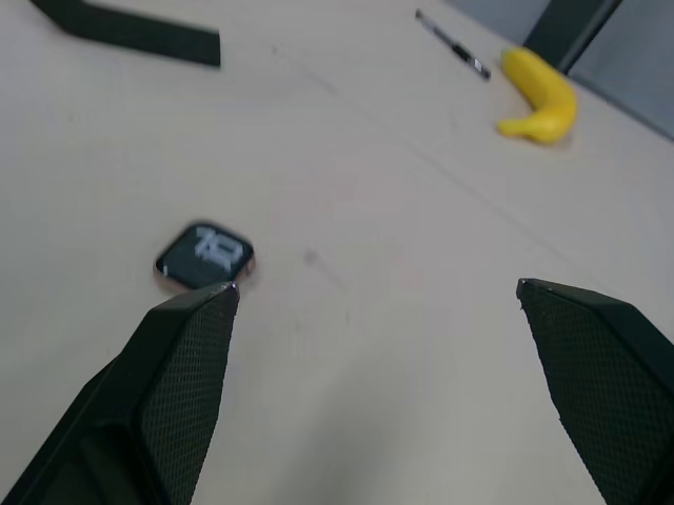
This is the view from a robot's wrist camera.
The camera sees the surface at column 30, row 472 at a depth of 5.3 centimeters.
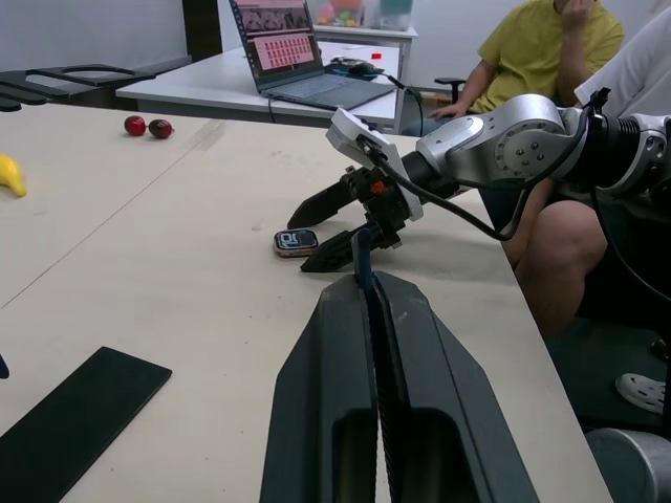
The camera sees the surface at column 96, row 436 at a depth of 22.4 centimeters.
